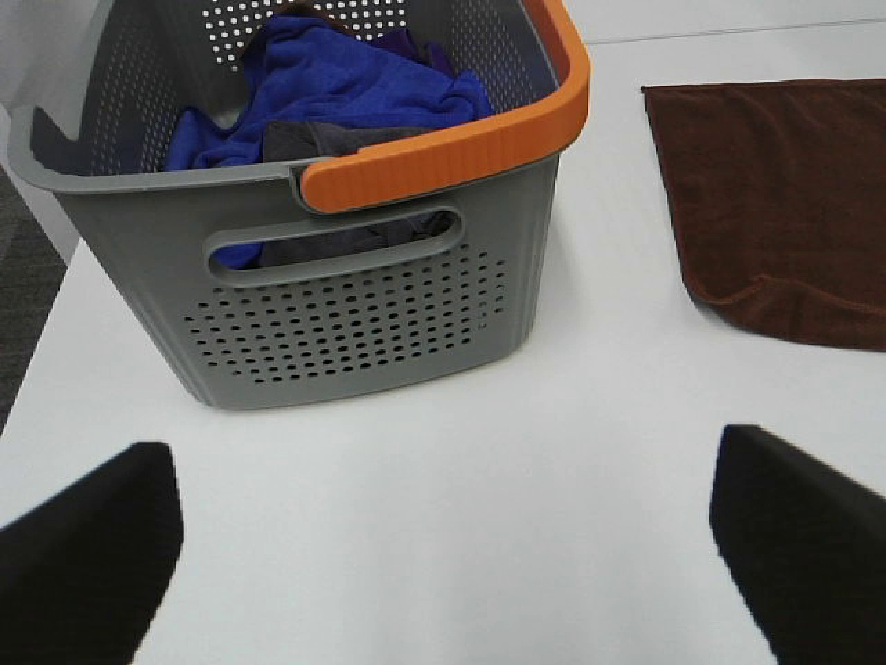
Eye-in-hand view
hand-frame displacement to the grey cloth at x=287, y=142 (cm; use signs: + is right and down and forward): [-10.5, -0.5, +40.5]
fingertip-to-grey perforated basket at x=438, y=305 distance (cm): 25.5
